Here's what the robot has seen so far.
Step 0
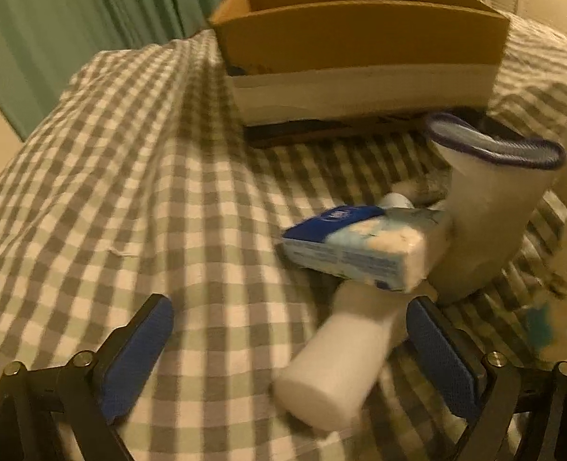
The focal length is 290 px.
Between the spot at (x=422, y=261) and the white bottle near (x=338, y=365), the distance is 4.5 centimeters.
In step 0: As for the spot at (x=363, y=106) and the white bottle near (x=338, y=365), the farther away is the spot at (x=363, y=106).
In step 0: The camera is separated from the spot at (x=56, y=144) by 16.1 centimeters.
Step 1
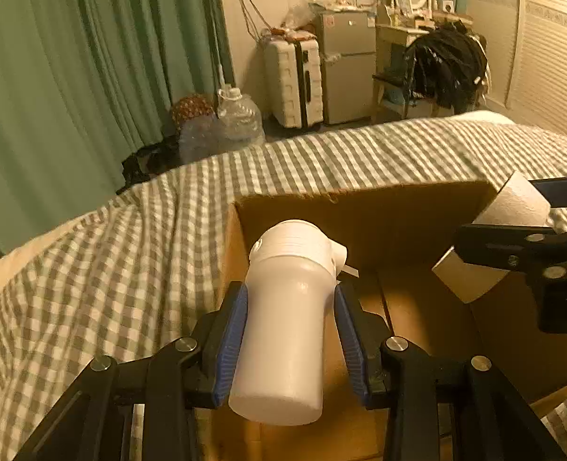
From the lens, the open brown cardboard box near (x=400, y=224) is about 22.6 centimeters away.
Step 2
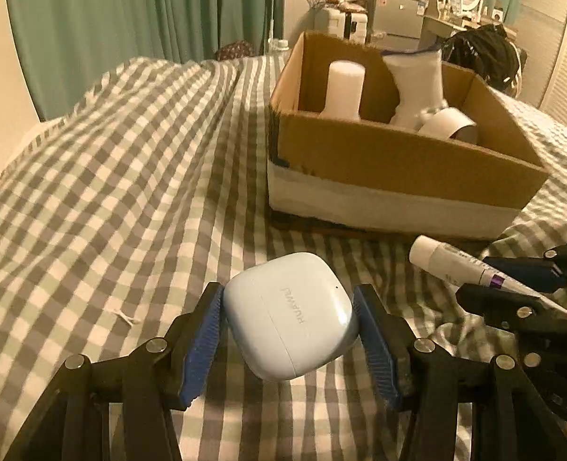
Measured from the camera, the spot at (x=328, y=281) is 11.1 centimeters away.
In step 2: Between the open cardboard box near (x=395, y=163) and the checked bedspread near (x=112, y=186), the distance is 18.8 centimeters.
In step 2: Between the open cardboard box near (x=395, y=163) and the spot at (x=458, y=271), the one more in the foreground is the spot at (x=458, y=271).
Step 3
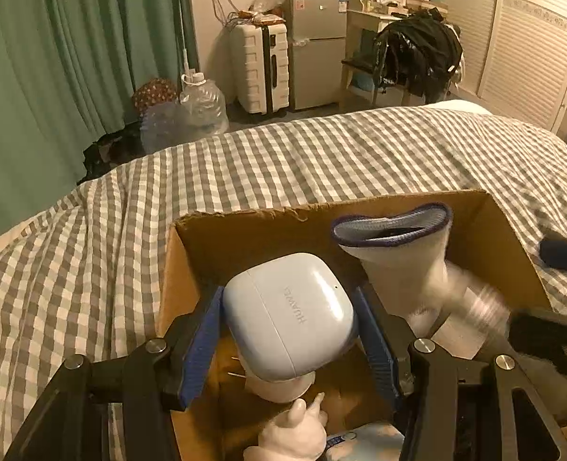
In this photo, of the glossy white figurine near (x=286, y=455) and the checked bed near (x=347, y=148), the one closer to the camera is the glossy white figurine.
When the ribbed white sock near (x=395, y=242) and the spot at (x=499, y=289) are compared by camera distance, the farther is the spot at (x=499, y=289).
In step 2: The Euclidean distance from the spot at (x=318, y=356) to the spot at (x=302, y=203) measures 13.0 centimeters.
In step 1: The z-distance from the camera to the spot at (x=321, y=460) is 16.3 centimeters.
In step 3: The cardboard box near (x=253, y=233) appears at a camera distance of 16.7 centimeters.
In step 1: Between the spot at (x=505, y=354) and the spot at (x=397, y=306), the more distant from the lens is the spot at (x=397, y=306).
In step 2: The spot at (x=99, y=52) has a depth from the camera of 82.5 centimeters.
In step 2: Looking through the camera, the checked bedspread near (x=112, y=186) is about 17.4 centimeters away.
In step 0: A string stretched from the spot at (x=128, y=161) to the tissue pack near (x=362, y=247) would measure 18.6 centimeters.
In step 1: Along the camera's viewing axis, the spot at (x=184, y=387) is 6.4 centimeters out.
